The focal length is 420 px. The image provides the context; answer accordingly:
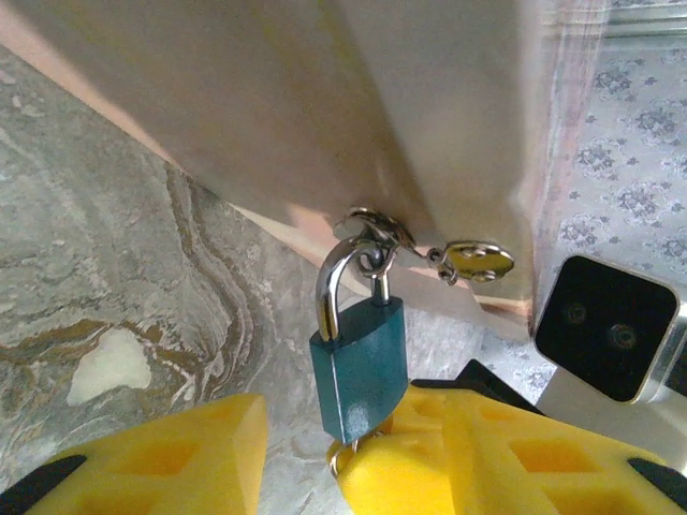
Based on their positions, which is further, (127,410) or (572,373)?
(572,373)

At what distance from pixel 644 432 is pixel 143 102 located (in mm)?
170

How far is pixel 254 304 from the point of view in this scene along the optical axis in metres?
0.15

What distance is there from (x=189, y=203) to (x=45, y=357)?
4.9 centimetres

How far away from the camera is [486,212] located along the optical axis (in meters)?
0.08

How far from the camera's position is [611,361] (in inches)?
5.58

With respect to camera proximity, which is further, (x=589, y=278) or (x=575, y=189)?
(x=575, y=189)

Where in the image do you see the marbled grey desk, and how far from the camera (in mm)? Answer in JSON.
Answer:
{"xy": [107, 268], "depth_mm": 97}

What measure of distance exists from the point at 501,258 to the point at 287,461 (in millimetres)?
146

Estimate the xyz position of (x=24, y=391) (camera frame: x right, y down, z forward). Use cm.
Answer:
(-6.7, 2.7, 8.6)

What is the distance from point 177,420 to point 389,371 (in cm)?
4.9

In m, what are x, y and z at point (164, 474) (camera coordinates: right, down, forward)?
(-0.030, 0.035, 0.068)

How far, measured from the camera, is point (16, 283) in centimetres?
8.1

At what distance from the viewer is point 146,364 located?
0.11 meters

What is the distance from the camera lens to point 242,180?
0.10m

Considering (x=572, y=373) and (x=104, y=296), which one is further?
(x=572, y=373)

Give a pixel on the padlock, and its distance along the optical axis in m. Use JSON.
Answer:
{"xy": [360, 365], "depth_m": 0.096}

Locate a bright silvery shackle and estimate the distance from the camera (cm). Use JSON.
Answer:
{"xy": [331, 281], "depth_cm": 8.9}

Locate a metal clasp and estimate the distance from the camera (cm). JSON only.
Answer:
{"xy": [370, 227], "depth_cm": 9.6}

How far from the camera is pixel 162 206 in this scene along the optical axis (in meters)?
0.11

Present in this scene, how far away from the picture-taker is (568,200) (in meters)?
0.64
